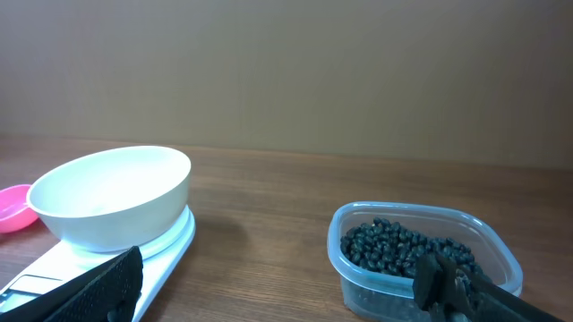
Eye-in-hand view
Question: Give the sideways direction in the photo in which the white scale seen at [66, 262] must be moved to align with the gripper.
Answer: right

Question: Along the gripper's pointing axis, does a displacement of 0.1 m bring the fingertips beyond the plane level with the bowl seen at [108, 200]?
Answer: no

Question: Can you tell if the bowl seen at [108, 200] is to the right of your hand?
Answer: no

